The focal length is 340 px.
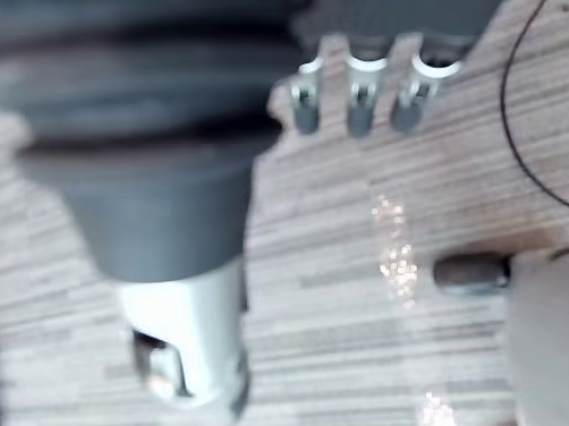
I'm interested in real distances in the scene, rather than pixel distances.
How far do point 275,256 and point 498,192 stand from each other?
1.317ft

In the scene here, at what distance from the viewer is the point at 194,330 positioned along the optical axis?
0.176m

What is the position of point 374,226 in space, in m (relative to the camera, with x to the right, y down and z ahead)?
(0.158, 0.022, 0.588)

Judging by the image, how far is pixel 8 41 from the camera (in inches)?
3.97

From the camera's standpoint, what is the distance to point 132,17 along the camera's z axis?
0.083m

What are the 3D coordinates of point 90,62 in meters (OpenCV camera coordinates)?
(-0.054, -0.042, 0.098)

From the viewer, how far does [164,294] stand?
0.527 ft

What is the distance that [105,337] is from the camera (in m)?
0.856

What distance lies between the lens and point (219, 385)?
0.205m

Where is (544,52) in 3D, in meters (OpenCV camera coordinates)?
(0.404, -0.250, 0.501)

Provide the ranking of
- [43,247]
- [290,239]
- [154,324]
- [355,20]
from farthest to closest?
[43,247]
[290,239]
[154,324]
[355,20]

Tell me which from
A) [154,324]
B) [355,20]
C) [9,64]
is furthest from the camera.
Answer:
[154,324]

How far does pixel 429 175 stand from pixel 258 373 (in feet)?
1.595

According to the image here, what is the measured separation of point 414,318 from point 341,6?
57.5cm

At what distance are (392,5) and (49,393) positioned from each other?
46.75 inches

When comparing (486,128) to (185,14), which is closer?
(185,14)

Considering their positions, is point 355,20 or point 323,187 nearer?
point 355,20

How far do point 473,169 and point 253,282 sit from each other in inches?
17.71

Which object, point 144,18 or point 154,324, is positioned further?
point 154,324

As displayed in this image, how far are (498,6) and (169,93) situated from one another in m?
0.067

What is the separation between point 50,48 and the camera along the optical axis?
99 millimetres

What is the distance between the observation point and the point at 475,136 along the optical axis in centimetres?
53.4

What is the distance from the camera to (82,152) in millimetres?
83
